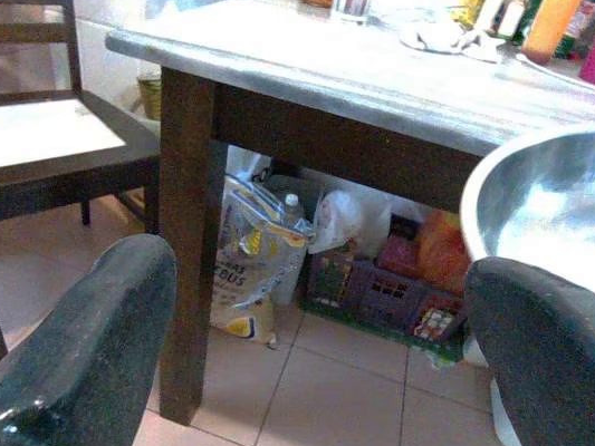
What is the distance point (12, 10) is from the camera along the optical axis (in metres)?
0.982

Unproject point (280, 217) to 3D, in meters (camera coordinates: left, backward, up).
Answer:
(0.034, -0.922, 0.010)

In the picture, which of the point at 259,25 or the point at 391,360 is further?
the point at 391,360

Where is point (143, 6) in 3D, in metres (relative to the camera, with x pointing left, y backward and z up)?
(0.384, -1.137, 0.541)

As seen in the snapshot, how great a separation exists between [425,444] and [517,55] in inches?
29.68

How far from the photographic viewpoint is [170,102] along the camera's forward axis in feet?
1.635

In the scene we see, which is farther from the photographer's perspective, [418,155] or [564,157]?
[418,155]

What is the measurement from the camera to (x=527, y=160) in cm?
20.0

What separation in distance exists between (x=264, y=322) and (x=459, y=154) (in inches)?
27.87

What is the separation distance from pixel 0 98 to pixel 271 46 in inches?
28.50

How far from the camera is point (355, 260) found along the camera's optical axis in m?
1.072

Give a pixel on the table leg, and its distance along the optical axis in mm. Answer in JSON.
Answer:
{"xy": [189, 238], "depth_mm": 597}

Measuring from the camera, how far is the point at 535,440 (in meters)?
0.078

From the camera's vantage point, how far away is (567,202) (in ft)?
0.688

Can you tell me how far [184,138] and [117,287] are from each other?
0.467 metres

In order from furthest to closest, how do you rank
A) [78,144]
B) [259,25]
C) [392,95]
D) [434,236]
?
[434,236] > [78,144] > [259,25] > [392,95]

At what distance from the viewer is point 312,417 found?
922mm

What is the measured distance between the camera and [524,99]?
515mm
